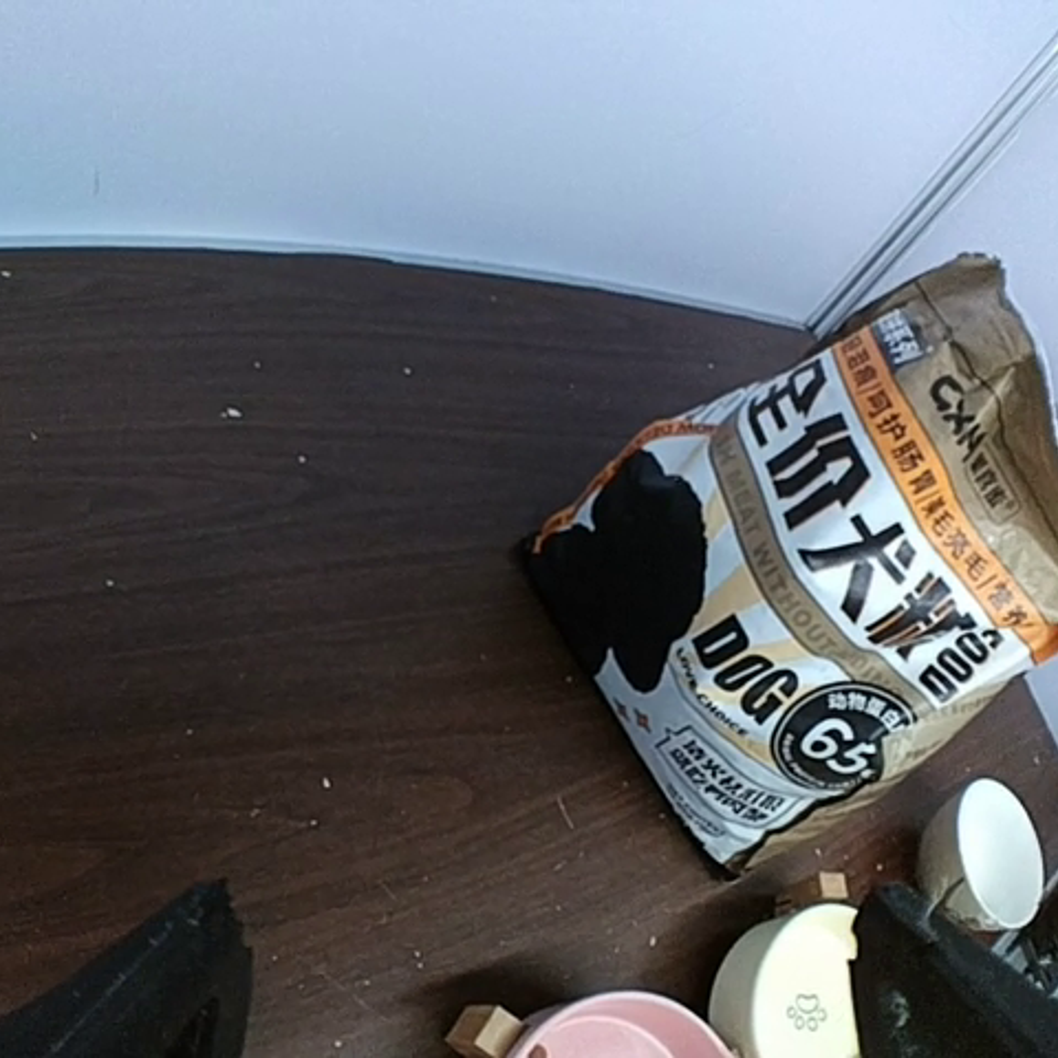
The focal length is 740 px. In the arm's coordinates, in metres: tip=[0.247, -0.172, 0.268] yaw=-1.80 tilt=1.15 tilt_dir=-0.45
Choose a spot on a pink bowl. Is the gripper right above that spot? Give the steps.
Pink bowl: at (616, 1023)
Spot straight below the gripper: (298, 1000)
Gap right in the image ~ 0.141 m
Gap up in the image ~ -0.001 m
Image right, in the arm's axes = (cos(yaw), sin(yaw)) = (cos(-1.80), sin(-1.80)) = (-0.227, -0.974)
Image up, in the arm's axes = (-sin(yaw), cos(yaw)) = (0.974, -0.227)
Move = gap right * image right + gap up * image up = 0.141 * (-0.227, -0.974) + (-0.001) * (0.974, -0.227) = (-0.033, -0.137) m
Goal = tip + move = (0.247, -0.172) + (-0.033, -0.137) = (0.214, -0.309) m
Length of the move = sqrt((-0.033)**2 + (-0.137)**2) = 0.141 m
Lined up (within 0.02 m)? 0.141 >= 0.02, so no
